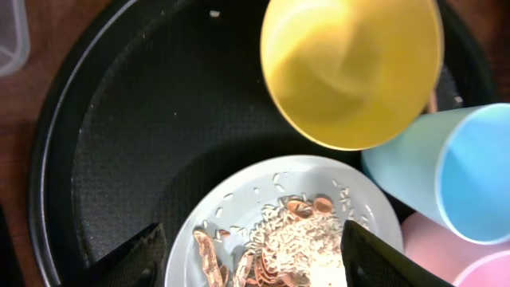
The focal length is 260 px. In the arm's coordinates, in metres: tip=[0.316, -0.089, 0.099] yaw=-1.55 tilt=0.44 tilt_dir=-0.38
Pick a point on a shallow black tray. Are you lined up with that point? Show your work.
Shallow black tray: at (160, 119)
Going straight down, the gripper lands at: (231, 183)
Offset right in the image ≈ -0.050 m
Offset up in the image ≈ 0.045 m
Image right, in the arm's axes = (cos(yaw), sin(yaw)) = (cos(-1.55), sin(-1.55)) = (0.021, -1.000)
Image up, in the arm's axes = (-sin(yaw), cos(yaw)) = (1.000, 0.021)
Move = offset right · image right + offset up · image up = -0.050 · (0.021, -1.000) + 0.045 · (1.000, 0.021) = (0.044, 0.051) m
Target = tip + move = (0.316, -0.089) + (0.044, 0.051) = (0.360, -0.038) m
Distance to move = √(0.044² + 0.051²) = 0.067 m
Lined up (within 0.02 m)? 0.067 ≥ 0.02, so no
